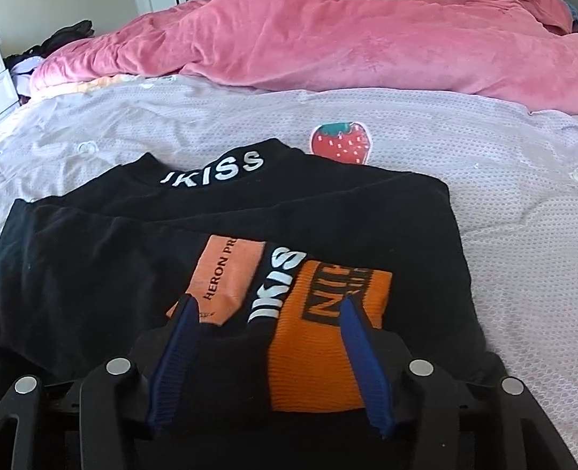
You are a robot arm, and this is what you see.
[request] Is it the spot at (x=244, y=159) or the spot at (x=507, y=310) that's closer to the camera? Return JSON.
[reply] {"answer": "spot at (x=507, y=310)"}
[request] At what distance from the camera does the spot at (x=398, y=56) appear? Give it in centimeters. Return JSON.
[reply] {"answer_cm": 33.6}
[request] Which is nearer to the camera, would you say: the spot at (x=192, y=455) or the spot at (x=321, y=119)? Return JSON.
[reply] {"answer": "spot at (x=192, y=455)"}
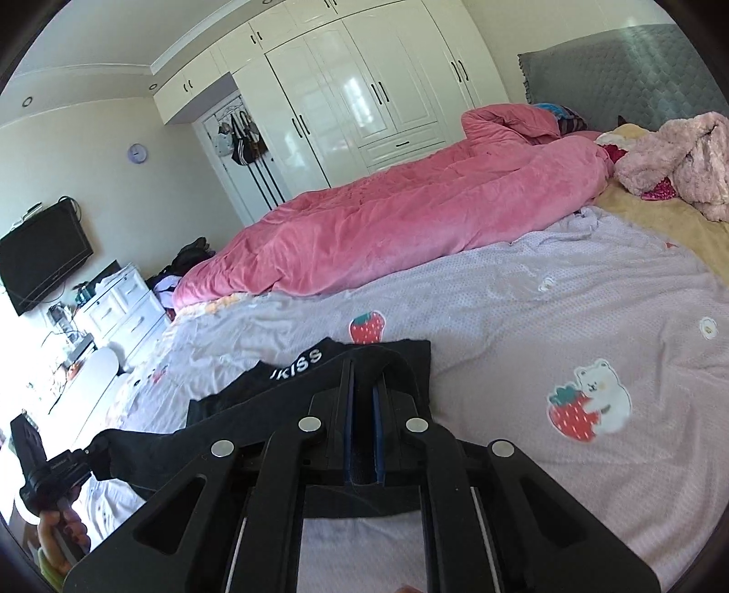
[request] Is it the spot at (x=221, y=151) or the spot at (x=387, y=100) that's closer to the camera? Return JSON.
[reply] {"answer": "spot at (x=387, y=100)"}
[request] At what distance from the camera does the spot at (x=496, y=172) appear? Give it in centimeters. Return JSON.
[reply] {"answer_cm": 55.4}
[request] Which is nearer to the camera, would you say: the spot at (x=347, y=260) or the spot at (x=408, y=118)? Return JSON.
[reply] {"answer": "spot at (x=347, y=260)"}
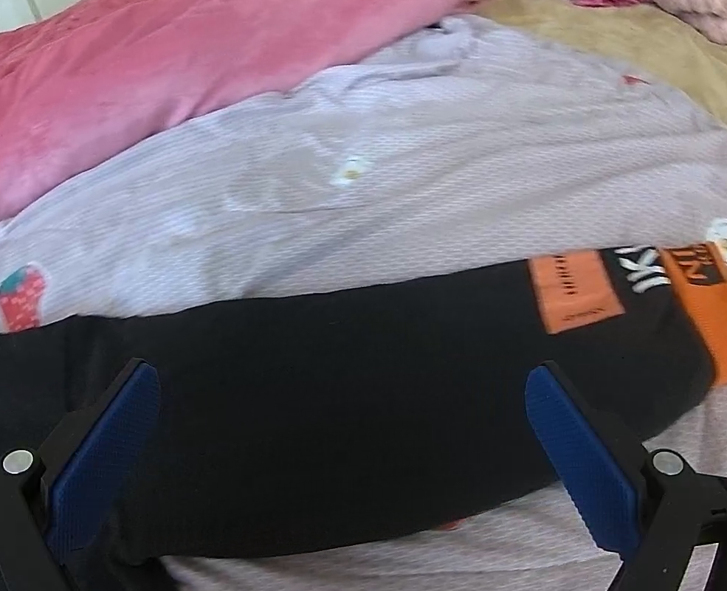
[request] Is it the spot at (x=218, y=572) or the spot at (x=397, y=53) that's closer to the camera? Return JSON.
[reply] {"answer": "spot at (x=218, y=572)"}
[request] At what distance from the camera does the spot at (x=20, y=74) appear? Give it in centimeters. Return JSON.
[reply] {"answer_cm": 33.4}
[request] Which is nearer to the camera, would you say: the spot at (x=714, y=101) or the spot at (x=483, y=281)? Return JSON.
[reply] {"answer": "spot at (x=483, y=281)"}
